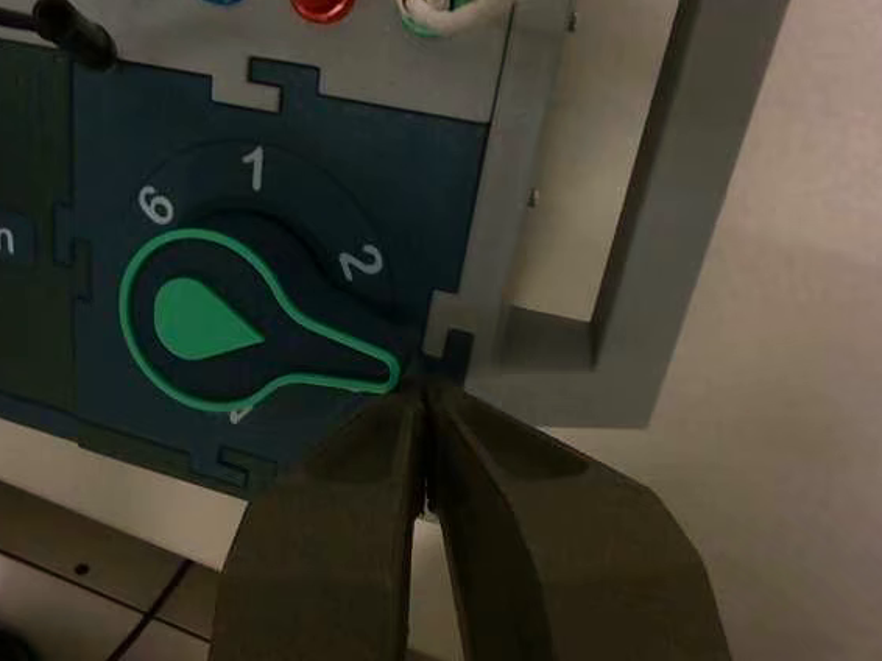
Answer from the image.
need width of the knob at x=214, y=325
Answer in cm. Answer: ~5.2 cm
